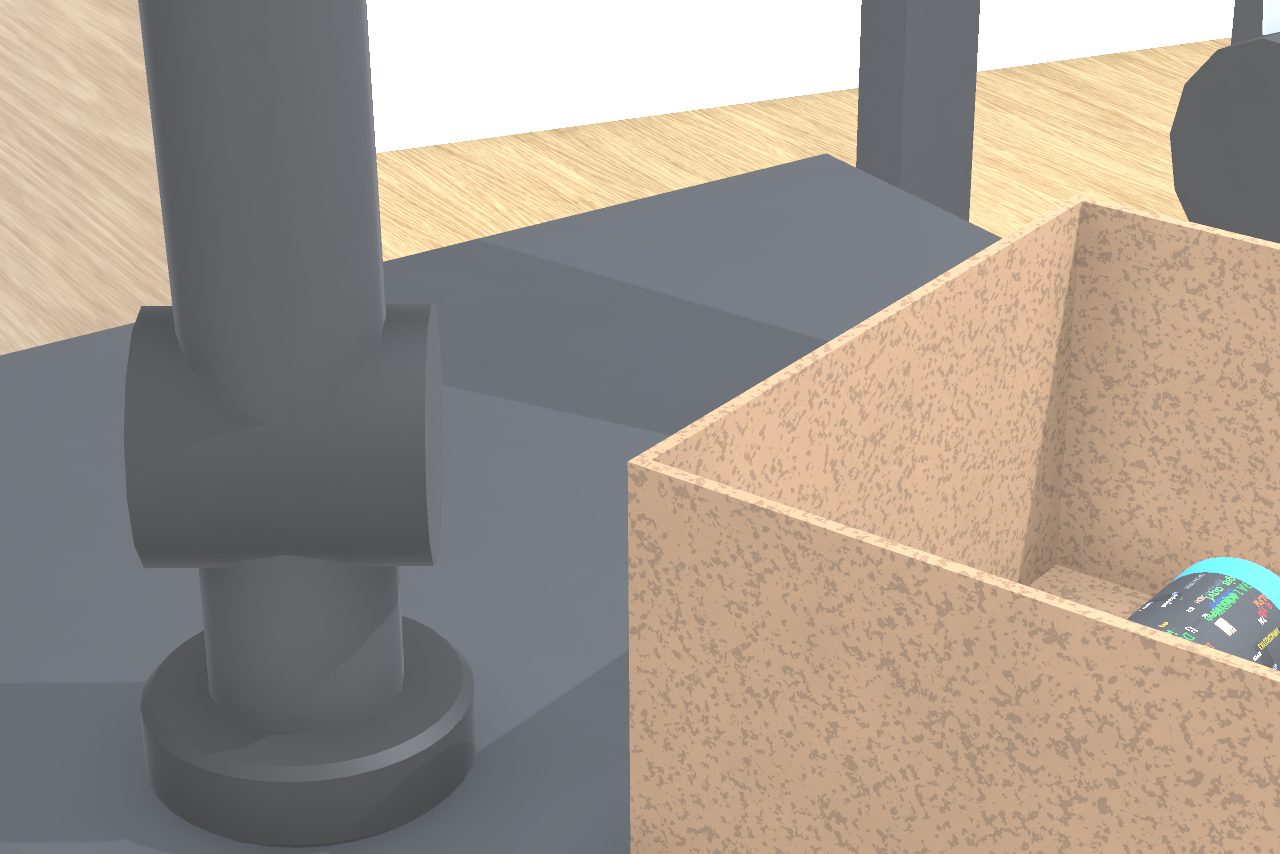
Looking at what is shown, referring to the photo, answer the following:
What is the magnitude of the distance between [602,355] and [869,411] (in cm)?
38.8

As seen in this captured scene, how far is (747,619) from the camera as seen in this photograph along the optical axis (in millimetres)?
895

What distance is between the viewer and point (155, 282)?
2531 millimetres

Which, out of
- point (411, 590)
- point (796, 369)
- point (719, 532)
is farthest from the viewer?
point (411, 590)

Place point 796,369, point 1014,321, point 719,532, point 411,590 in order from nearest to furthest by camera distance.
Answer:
point 719,532 → point 796,369 → point 1014,321 → point 411,590

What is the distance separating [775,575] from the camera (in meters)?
0.88

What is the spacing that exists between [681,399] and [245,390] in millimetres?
428

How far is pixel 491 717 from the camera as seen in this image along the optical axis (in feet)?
3.54

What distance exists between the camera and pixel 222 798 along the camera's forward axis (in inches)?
39.12

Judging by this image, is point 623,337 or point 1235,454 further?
point 623,337

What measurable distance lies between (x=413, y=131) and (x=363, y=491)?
266.0 centimetres

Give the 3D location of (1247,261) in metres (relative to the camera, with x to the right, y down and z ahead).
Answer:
(0.237, -0.064, 1.074)

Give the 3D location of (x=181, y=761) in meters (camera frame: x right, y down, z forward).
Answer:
(-0.166, 0.121, 0.998)

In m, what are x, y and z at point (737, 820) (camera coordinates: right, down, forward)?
(0.033, 0.133, 0.931)

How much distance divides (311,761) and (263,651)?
43 millimetres

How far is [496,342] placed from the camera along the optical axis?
1.40 meters

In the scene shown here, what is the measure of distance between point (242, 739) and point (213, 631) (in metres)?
0.04

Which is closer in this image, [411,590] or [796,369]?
[796,369]

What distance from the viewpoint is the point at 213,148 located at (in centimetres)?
89.1

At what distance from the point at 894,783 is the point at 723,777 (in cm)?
7.1

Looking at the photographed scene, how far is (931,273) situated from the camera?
1.48 meters

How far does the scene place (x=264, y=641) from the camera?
0.99 meters

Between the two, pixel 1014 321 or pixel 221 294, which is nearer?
pixel 221 294
